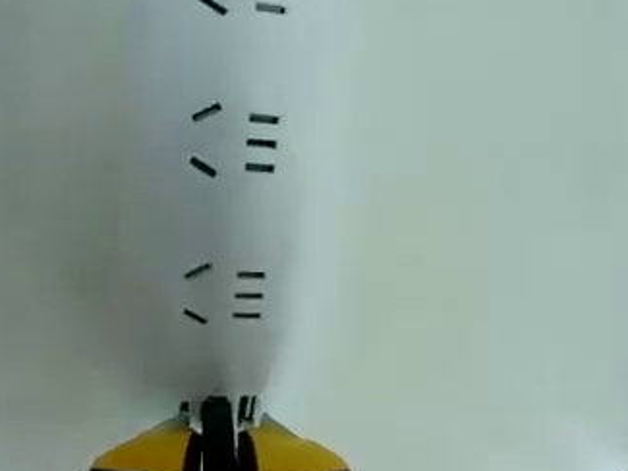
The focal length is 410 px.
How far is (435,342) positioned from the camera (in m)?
0.142

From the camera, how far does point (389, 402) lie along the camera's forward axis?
0.145 m

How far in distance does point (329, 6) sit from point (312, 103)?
2.8 cm

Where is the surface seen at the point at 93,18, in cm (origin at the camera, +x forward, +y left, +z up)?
(8.0, 5.2, 5.5)

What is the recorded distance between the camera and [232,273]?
4.35 inches

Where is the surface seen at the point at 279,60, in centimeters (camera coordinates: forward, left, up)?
(9.8, 0.7, 4.5)

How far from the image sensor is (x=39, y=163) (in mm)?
86

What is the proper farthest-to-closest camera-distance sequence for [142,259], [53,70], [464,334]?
[464,334], [142,259], [53,70]

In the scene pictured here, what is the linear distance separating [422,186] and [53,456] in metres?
0.158

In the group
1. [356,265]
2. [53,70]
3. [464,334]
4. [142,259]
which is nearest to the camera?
[53,70]

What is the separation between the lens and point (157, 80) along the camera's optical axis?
0.296 ft

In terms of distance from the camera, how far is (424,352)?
142 millimetres

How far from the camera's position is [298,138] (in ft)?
0.346

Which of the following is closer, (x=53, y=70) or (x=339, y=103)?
(x=53, y=70)

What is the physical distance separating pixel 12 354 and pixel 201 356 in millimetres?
61

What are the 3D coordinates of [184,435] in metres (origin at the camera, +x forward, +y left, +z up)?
(0.093, 0.031, -0.052)

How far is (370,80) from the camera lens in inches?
4.21

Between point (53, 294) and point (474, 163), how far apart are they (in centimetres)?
13.5

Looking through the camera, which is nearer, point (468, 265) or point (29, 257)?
point (29, 257)

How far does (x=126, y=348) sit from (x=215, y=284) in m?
0.034

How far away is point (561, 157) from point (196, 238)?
0.456 ft

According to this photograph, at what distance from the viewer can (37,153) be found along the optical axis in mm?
85

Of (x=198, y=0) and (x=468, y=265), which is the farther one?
(x=468, y=265)
